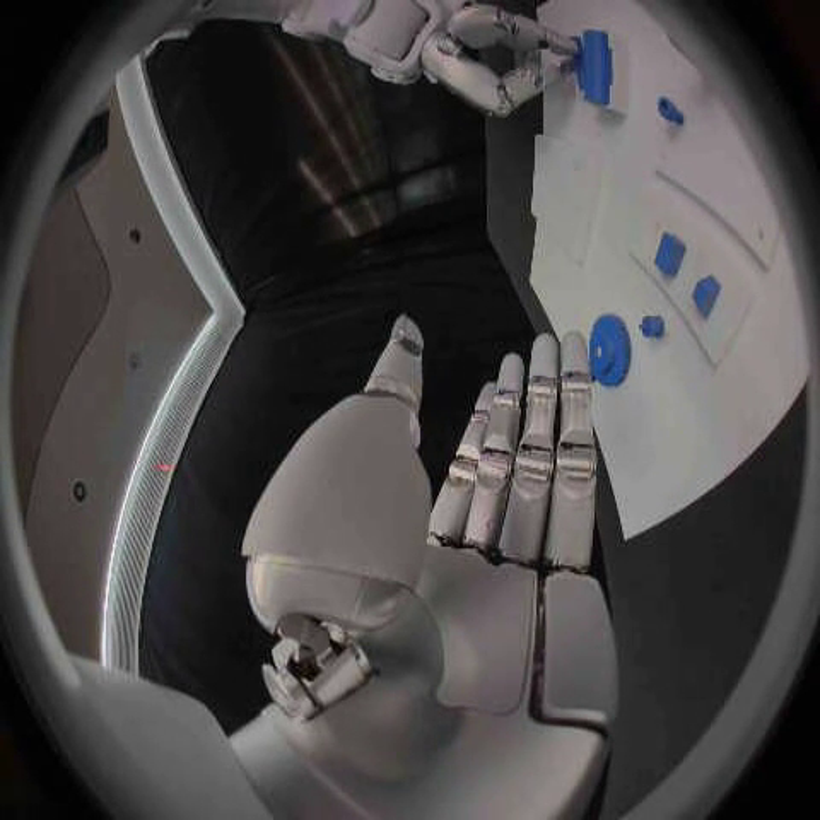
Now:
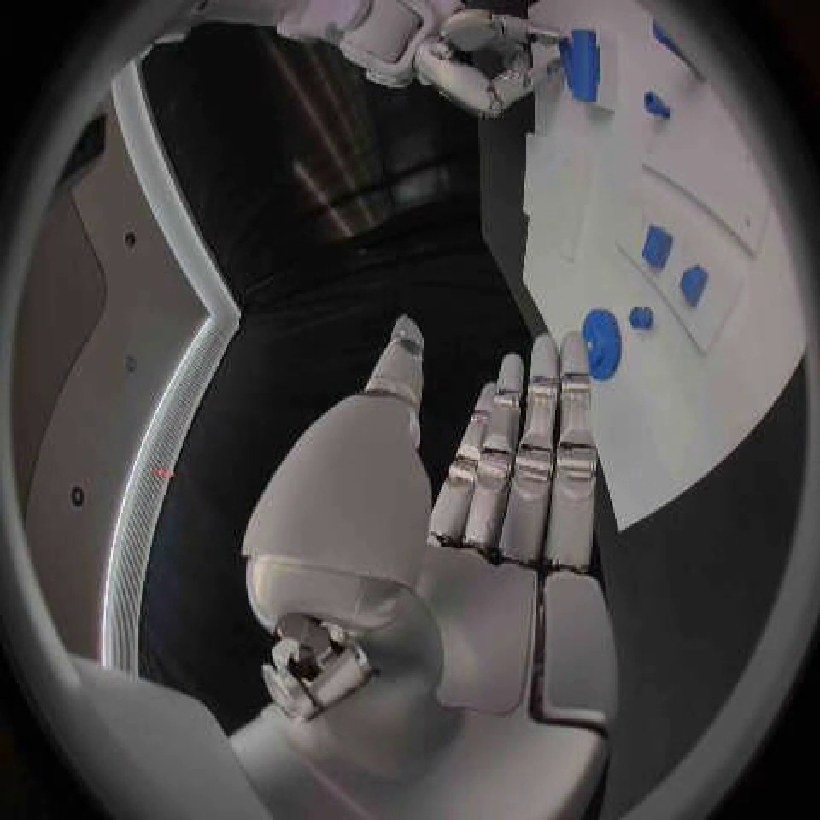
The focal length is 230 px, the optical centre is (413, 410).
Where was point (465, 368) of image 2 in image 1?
[469, 370]
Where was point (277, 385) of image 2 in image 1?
[280, 384]
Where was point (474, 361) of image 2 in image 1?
[478, 363]
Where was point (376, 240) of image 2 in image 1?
[380, 239]
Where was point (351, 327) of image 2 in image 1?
[354, 326]
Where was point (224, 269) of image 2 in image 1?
[228, 266]
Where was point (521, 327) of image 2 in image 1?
[526, 328]
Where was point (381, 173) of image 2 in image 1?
[387, 172]
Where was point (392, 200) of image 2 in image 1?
[397, 200]
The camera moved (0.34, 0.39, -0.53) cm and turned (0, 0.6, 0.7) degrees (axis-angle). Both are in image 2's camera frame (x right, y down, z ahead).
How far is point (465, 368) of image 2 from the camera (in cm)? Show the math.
In image 1: (469, 370)
Lens distortion: small
Corrected for the turn = (469, 370) rotated by (0, -0.6, -0.7) degrees = (466, 369)
Disparity in x = 466 - 465 = 1 px, too small to triangulate
Estimated depth ≈ 79.5 cm
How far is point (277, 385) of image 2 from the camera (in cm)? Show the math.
In image 1: (280, 384)
Lens distortion: too large to triangulate
Estimated depth ≈ 97.2 cm
